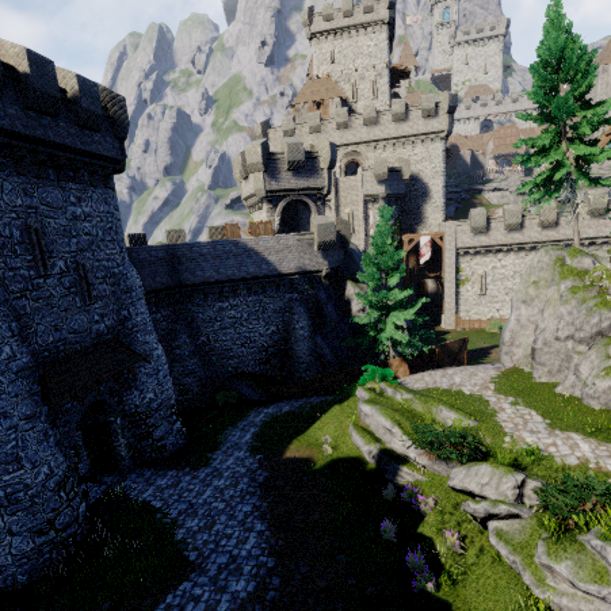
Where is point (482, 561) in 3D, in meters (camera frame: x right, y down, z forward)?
(5.09, 7.39, 11.90)

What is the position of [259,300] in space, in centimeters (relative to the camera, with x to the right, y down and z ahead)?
(-326, -23, 3018)

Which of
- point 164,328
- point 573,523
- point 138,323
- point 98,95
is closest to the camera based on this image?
point 573,523

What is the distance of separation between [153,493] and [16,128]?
48.1 ft

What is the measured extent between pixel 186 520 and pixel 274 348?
16.3 meters

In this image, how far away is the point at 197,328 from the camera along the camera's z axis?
28900mm

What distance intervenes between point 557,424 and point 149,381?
1777 cm

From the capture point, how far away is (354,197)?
1889 inches

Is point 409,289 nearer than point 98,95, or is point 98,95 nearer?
point 98,95

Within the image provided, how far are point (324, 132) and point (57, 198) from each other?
38785 mm

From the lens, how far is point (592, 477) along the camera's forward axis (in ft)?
40.3

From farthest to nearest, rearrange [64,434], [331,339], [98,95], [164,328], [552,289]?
[331,339]
[164,328]
[552,289]
[98,95]
[64,434]

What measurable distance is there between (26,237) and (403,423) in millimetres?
15802

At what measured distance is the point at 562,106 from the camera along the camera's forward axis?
23754 mm

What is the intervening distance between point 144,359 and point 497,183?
74408 mm

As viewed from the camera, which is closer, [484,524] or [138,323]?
[484,524]

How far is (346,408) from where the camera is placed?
899 inches

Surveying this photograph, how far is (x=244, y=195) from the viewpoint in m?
37.4

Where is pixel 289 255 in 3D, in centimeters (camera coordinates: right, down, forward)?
(-118, -324, 3005)

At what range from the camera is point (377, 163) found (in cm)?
4606

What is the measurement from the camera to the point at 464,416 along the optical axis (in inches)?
677

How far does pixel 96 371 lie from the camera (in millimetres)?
17221

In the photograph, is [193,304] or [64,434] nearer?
[64,434]
